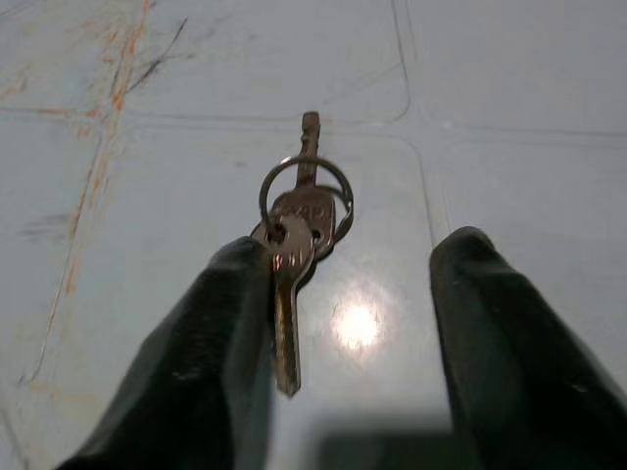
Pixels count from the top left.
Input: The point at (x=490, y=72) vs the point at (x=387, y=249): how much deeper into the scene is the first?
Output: 2.5 cm
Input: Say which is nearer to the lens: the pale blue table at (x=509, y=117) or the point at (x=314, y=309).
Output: the point at (x=314, y=309)
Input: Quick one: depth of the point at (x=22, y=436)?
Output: 9.8 cm
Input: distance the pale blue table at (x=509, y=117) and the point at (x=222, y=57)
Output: 10.4 cm
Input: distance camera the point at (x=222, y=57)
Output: 15.0 cm
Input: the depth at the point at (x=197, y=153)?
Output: 13.1 cm
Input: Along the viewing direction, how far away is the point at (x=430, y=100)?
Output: 13.1 cm
